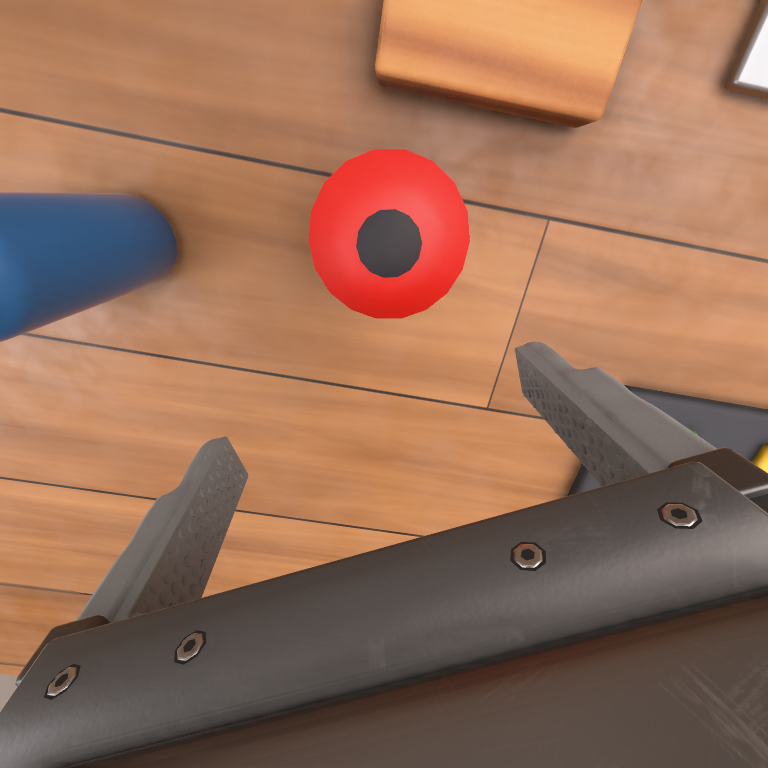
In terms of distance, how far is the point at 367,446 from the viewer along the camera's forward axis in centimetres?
32.9

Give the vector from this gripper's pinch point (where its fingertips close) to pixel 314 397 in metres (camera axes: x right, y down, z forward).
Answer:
(-0.050, -0.001, 0.158)

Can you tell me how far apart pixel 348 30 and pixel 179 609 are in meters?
0.272

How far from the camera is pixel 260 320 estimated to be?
28.4 centimetres

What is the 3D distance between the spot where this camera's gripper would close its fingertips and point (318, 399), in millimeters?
165

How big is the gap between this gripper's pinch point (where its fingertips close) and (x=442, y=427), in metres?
0.177

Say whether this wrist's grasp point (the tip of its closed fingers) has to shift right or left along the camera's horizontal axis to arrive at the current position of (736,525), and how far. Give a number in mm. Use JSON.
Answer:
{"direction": "right", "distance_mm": 48}

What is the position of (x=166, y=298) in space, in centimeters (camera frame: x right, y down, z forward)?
(-15.1, -5.9, 27.8)

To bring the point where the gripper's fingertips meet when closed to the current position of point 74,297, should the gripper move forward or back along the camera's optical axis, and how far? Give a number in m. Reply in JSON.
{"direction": "forward", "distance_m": 0.027}

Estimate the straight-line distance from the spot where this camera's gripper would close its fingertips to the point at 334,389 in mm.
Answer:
159

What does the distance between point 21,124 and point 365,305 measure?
0.252m

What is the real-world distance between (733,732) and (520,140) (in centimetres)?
27.1

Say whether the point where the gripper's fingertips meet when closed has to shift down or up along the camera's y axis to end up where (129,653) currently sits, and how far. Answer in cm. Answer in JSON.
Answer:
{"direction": "down", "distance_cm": 2.9}

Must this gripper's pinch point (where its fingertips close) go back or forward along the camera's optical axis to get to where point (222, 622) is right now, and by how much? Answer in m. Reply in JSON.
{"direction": "back", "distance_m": 0.092}

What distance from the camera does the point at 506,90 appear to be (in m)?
0.201

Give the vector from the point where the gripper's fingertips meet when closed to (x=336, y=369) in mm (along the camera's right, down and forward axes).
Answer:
(-32, -22, 148)

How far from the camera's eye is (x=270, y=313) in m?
0.282

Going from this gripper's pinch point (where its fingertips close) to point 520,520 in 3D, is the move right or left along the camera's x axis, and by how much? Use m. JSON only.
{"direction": "right", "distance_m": 0.024}

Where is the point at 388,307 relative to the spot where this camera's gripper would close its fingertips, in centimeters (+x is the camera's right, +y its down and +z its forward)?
(0.5, -4.1, 0.1)

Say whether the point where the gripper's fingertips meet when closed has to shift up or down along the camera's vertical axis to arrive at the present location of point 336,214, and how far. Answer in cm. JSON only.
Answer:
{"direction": "up", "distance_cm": 6.9}
